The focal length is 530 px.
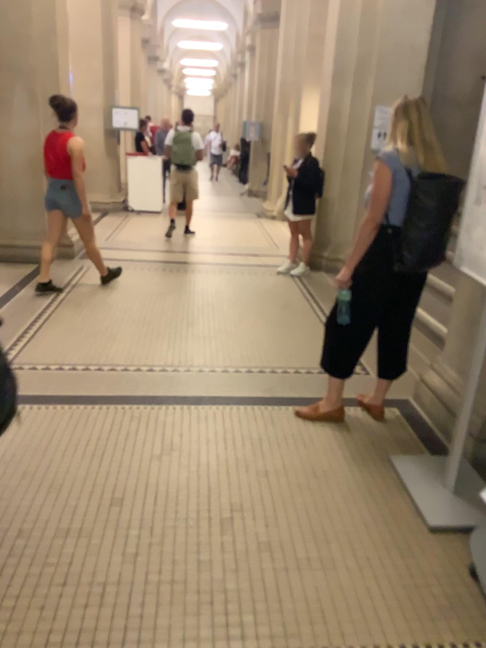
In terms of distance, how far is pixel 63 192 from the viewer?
4598 millimetres

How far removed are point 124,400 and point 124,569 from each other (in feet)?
4.11

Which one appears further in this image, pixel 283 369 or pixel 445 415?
pixel 283 369

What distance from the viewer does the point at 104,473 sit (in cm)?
234

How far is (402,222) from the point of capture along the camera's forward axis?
2.54 m

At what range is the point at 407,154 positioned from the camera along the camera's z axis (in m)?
2.49

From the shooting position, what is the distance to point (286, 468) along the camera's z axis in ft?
8.06

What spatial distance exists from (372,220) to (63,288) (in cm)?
319

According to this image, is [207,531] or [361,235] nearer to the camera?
[207,531]

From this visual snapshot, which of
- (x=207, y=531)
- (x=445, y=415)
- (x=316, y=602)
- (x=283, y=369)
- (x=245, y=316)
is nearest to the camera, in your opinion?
(x=316, y=602)

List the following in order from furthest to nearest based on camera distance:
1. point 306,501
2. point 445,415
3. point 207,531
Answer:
point 445,415 → point 306,501 → point 207,531

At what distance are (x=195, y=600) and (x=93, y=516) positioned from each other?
564 mm

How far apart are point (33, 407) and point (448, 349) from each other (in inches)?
99.0

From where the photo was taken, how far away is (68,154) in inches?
180

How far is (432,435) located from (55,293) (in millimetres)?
3372

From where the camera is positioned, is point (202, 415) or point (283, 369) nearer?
point (202, 415)

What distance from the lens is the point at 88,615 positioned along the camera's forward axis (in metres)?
1.65

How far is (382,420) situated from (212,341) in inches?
55.7

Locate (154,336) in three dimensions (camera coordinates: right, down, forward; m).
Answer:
(-0.64, 0.14, 3.91)

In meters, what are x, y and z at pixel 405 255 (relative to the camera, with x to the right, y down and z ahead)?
(0.78, -0.29, 2.56)

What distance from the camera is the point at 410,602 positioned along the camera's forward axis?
177 cm

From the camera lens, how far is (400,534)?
2084 mm

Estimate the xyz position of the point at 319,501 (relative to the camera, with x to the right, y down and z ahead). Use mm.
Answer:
(323, 773, 2240)
